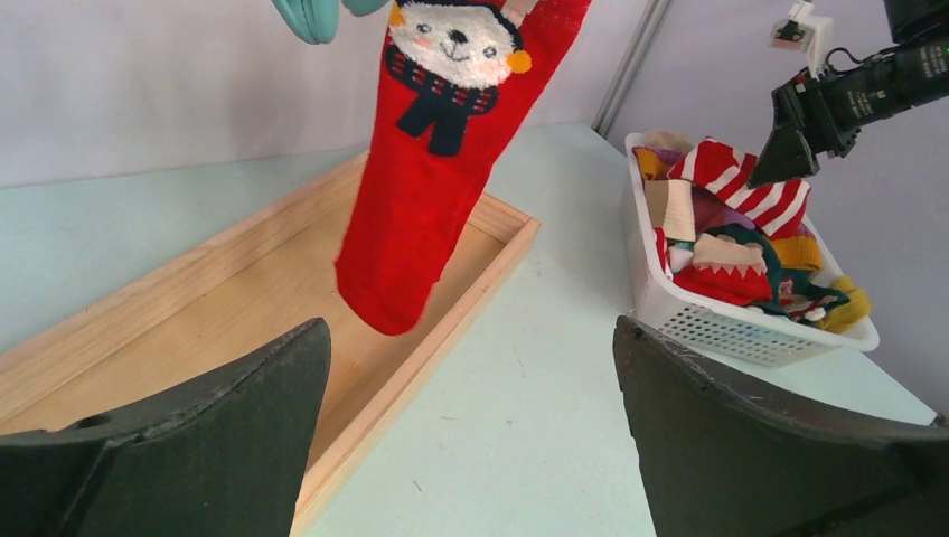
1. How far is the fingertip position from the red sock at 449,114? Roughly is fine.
About 12 cm
